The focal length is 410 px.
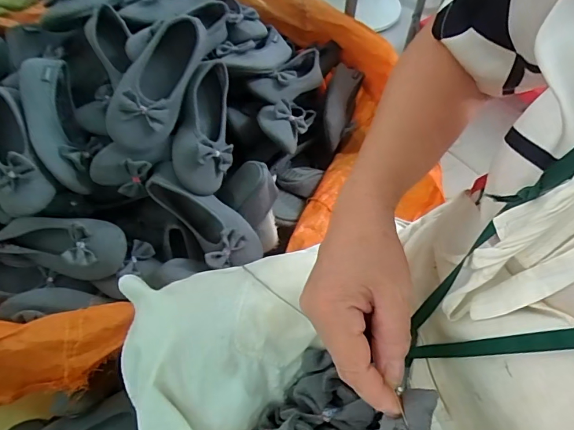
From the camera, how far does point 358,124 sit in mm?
960

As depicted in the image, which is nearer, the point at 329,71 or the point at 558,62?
the point at 558,62

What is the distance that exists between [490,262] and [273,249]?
54.5cm

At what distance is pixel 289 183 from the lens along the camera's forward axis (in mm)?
812

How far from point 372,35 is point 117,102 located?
1.896 ft

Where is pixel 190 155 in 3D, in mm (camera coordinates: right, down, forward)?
(-154, -95, 663)

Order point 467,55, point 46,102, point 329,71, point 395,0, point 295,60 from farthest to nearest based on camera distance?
point 395,0
point 329,71
point 295,60
point 46,102
point 467,55

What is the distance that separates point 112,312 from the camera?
0.58 m

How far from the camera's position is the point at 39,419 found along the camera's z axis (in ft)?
2.18

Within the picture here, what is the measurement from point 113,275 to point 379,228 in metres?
0.55

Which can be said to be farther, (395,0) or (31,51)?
(395,0)

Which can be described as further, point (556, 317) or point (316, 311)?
point (316, 311)

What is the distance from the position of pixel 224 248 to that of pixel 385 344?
434 millimetres

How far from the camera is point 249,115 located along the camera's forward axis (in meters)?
0.83

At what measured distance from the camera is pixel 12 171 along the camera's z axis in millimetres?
658

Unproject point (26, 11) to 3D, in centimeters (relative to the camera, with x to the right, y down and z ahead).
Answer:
(-73.4, -57.4, 116.9)

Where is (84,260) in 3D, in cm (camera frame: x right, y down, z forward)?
(-32.7, 7.4, 67.0)

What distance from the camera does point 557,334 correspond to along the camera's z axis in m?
0.20

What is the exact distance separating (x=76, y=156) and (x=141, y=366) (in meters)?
0.45

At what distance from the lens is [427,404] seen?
25.0cm

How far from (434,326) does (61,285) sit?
0.65 metres

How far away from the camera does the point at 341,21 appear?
0.98 meters

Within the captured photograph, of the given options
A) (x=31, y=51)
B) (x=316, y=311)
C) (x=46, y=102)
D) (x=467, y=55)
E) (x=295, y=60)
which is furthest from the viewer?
(x=295, y=60)
